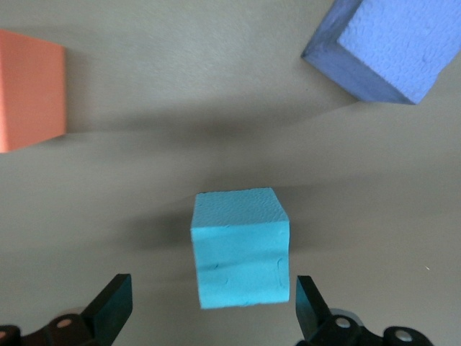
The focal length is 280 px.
[request] From the image, estimate how long the block at (240, 227) really is. Tell me briefly.
[reply] The overall length of the block at (240, 227) works out to 81 millimeters.
[request] Quick one: is the block at (240, 227) under 37 millimeters wide? Return a boolean.
[reply] false
